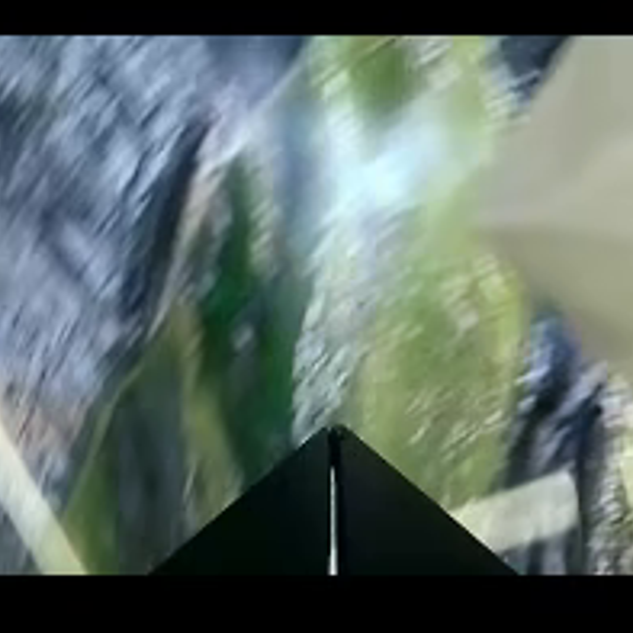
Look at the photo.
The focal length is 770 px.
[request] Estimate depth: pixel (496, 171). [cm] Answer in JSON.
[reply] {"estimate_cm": 21.1}
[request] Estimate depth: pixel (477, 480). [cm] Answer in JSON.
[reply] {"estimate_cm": 23.4}
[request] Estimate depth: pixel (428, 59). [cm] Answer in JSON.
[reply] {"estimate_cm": 21.0}
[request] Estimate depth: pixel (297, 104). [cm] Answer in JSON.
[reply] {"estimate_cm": 22.4}
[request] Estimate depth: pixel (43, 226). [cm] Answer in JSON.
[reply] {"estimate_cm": 26.1}
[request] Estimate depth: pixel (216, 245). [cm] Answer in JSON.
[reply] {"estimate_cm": 24.2}
